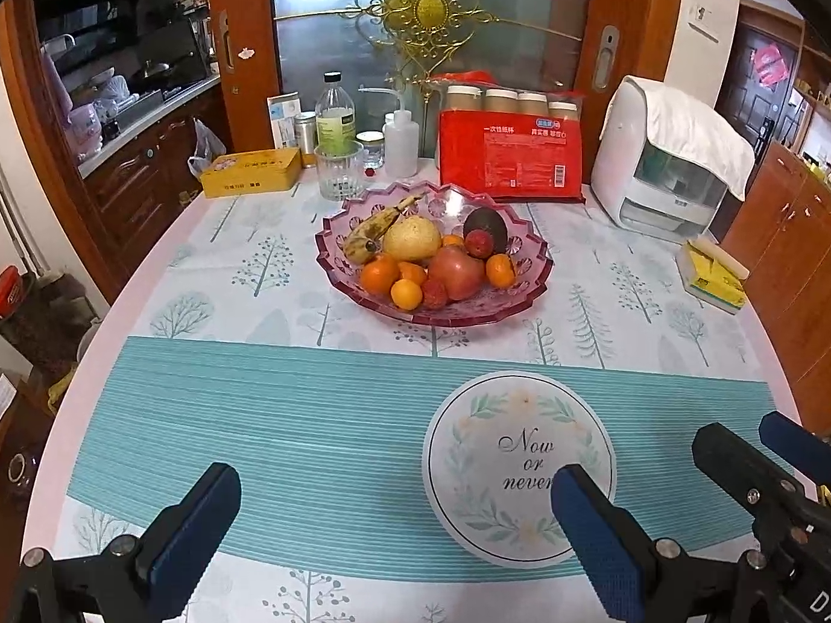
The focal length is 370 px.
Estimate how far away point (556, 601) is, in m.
0.252
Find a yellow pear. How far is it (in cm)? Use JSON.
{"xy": [411, 236], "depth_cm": 42.1}
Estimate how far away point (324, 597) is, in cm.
25.9
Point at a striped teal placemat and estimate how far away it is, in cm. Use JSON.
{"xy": [272, 424], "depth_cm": 35.0}
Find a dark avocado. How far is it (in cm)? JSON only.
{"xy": [486, 228], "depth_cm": 42.2}
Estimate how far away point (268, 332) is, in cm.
41.5
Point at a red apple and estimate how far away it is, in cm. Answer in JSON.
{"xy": [457, 270], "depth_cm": 40.5}
